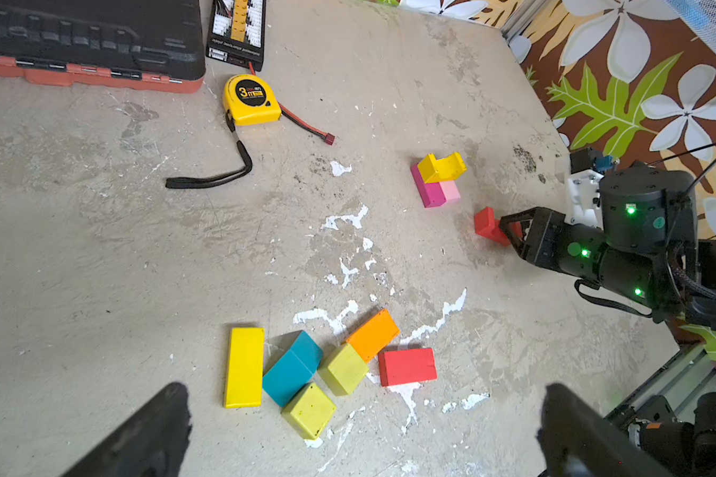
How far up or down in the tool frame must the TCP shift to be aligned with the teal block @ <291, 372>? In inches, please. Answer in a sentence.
The up/down offset of the teal block @ <291, 372> from the tool axis, in the end effector's frame, is 6.7 in down.
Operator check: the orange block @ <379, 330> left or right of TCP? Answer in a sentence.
In this image, the orange block @ <379, 330> sits on the gripper's right.
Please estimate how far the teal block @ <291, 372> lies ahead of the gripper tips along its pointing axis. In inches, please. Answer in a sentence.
In the gripper's forward direction, the gap from the tips to the teal block @ <291, 372> measures 6.0 in.
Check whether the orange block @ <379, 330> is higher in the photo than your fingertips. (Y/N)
Y.
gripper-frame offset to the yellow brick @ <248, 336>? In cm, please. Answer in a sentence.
Using the gripper's own axes, the move from the fingertips to the yellow brick @ <248, 336> is 9.9 cm to the left, 14.8 cm down and 16.9 cm forward.
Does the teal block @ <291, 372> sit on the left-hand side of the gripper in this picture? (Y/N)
Y
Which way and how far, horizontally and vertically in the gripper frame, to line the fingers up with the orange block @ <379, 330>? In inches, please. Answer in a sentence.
The sideways and vertical offset from the gripper's axis to the orange block @ <379, 330> is 0.7 in to the right and 7.3 in down.
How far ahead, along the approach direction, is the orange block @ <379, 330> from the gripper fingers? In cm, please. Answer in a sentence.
Ignoring sideways offset, the orange block @ <379, 330> is ahead of the fingertips along the gripper's axis by 21.2 cm.
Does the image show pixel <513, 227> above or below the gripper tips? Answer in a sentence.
Pixel <513, 227> appears above the gripper tips in the image.
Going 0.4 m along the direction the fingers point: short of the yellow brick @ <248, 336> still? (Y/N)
N
